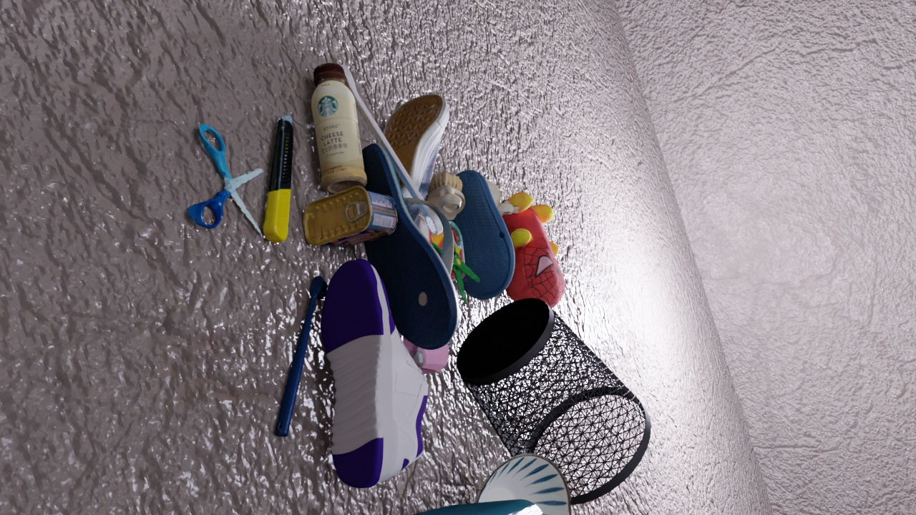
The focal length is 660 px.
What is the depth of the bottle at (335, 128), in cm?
83.2
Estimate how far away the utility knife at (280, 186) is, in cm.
75.3
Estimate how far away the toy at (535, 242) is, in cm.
118.7
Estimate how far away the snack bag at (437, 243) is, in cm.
97.4
